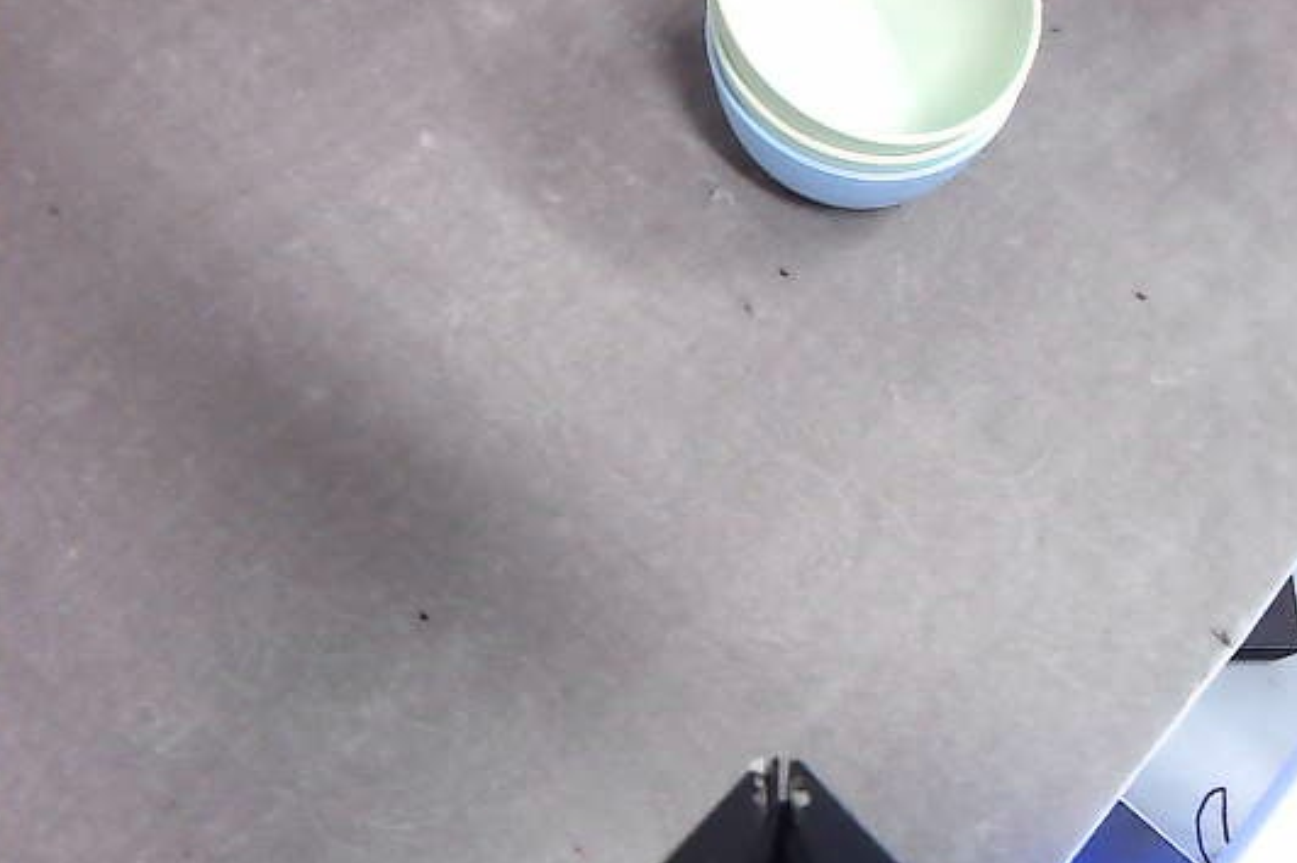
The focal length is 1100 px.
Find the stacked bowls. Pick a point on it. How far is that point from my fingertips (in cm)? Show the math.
Where the fingertips would meet: at (778, 800), depth ≈ 13.3 cm
Stacked bowls: at (876, 91), depth ≈ 52.4 cm
Ahead = object depth - fingertip depth = 52.4 - 13.3 = 39.1 cm
Right of the fingertips ≈ 4.6 cm
Down from the fingertips ≈ -25.6 cm
Total distance = √(ahead² + right² + down²) = √(39.1² + 4.6² + (-25.6)²) = 47.0 cm
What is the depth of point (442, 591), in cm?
44.4
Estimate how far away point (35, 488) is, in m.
0.439
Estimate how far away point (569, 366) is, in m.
0.478
